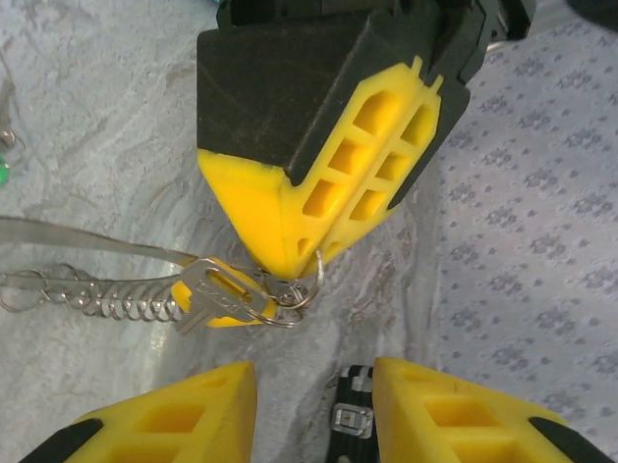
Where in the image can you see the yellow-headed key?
(218, 292)

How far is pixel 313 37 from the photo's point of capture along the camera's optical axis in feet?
0.249

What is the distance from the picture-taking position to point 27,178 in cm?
21.3

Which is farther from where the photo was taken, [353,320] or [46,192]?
[353,320]

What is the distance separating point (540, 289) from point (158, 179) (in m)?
0.576

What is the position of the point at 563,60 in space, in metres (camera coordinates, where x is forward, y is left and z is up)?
(0.674, -0.453, 0.305)

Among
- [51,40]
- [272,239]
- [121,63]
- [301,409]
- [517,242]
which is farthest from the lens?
[517,242]

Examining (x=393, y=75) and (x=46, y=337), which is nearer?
(x=393, y=75)

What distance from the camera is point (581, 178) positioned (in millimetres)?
600

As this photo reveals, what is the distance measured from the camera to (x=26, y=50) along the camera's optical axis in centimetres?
22.1

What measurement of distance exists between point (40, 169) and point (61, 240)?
43 mm

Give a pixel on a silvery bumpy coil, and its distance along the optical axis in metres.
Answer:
[97, 295], 0.230 metres

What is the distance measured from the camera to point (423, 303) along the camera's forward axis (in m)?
0.596

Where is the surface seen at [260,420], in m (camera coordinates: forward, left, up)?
(0.318, 0.040, -0.158)

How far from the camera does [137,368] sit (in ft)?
0.808

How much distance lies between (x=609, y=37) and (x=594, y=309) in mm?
460

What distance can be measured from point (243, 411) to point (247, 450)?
0.034 ft

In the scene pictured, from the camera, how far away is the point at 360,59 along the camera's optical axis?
0.238 ft

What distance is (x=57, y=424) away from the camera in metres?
0.209
